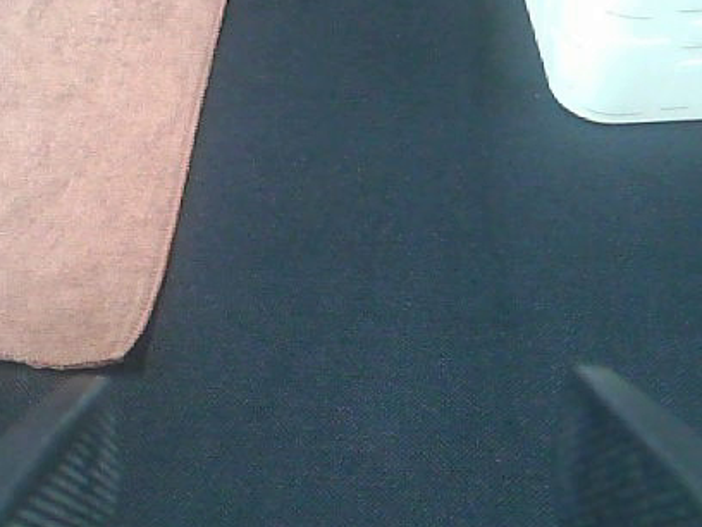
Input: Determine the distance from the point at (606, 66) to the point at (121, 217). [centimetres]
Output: 25.7 cm
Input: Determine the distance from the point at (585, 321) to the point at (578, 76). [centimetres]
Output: 13.3 cm
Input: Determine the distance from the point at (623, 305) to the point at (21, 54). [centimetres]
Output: 37.2 cm
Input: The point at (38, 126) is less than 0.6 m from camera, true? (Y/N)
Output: Y
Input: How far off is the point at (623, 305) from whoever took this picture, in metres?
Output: 0.403 m
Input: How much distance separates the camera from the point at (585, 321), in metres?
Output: 0.398 m
